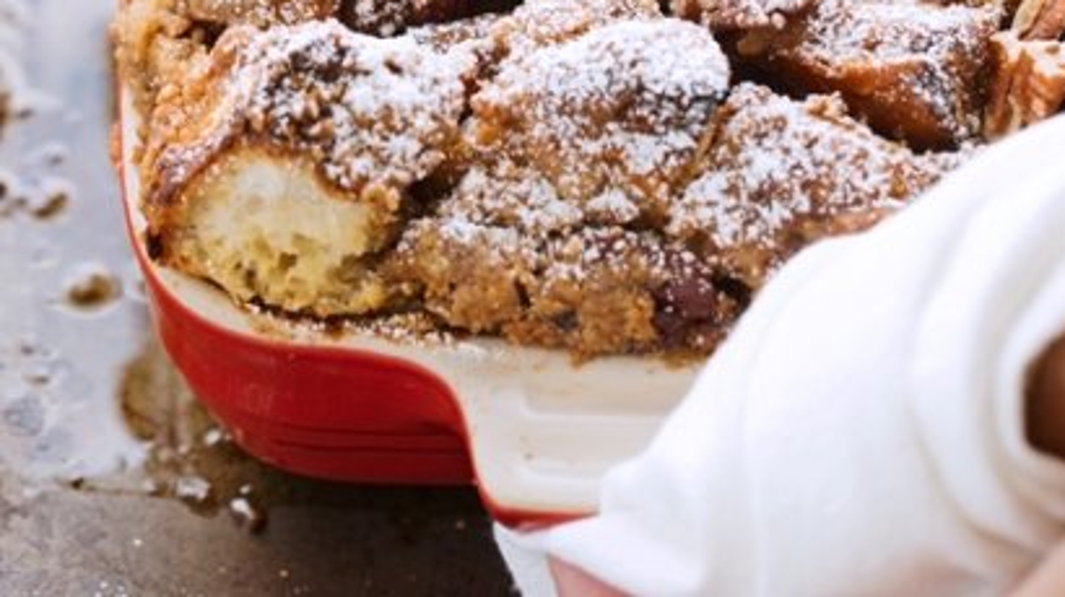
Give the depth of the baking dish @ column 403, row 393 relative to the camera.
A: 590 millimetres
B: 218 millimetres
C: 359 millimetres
A: 590 millimetres
